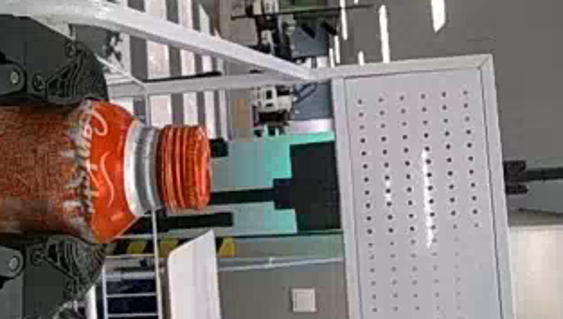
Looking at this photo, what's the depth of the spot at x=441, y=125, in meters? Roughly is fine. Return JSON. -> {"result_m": 0.50}
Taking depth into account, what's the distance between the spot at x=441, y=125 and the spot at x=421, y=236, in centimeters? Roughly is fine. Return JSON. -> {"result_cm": 14}
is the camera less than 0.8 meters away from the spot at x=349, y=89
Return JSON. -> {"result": true}
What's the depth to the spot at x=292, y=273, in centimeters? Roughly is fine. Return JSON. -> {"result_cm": 211}
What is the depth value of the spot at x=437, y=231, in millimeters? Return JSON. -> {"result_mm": 493}
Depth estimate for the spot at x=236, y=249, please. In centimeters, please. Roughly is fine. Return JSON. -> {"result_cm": 218}
